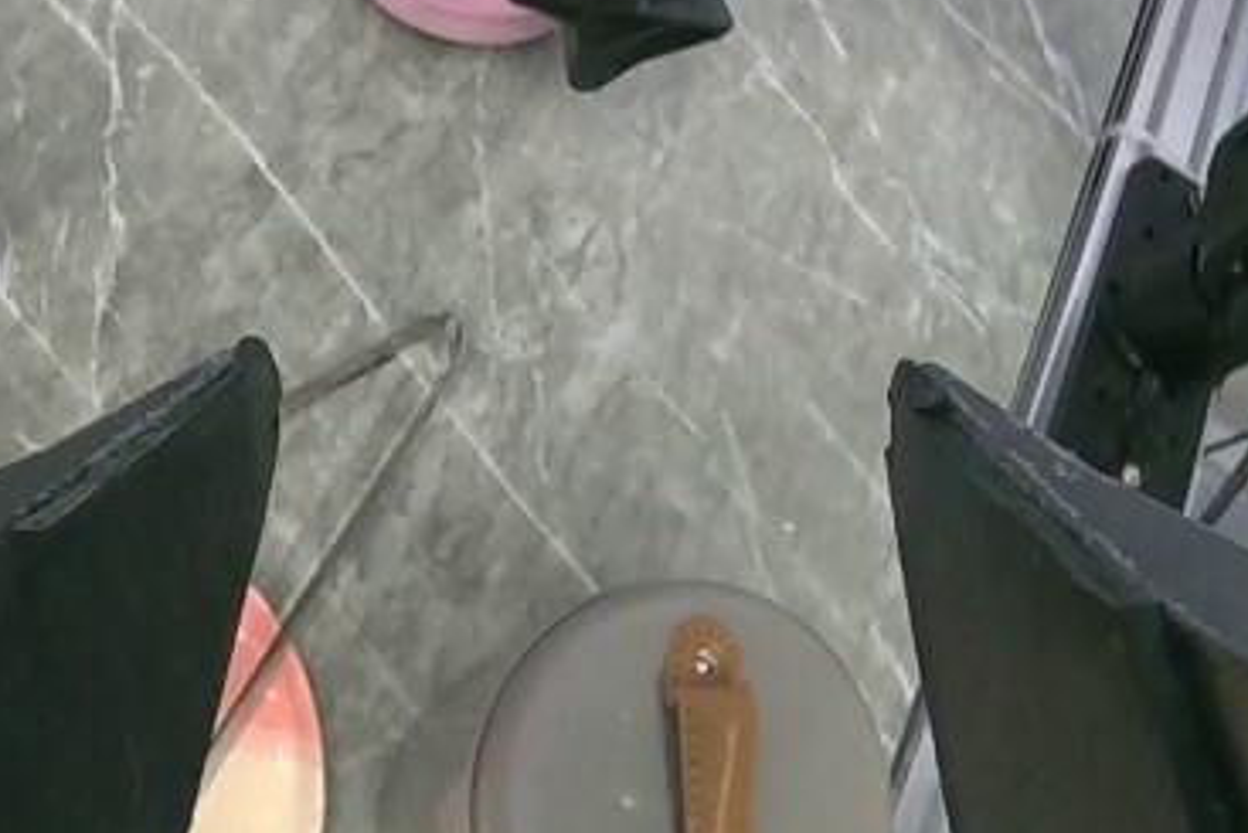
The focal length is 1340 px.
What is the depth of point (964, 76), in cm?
67.8
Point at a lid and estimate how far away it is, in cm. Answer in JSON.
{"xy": [579, 797], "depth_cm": 30.3}
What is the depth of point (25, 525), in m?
0.09
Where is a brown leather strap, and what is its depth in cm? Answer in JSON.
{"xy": [709, 678], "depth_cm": 32.3}
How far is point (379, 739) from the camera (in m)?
0.45
